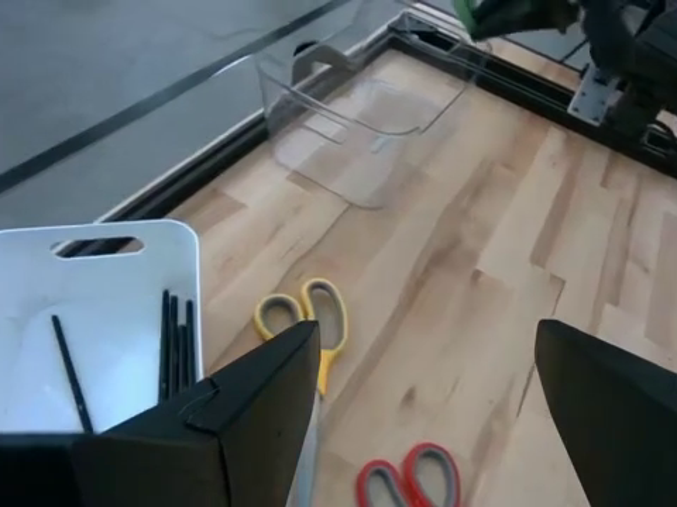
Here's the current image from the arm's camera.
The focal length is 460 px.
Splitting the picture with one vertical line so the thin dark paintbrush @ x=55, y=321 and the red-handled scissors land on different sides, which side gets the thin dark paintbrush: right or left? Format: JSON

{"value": "left"}

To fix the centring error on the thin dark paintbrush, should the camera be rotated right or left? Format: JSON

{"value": "left"}

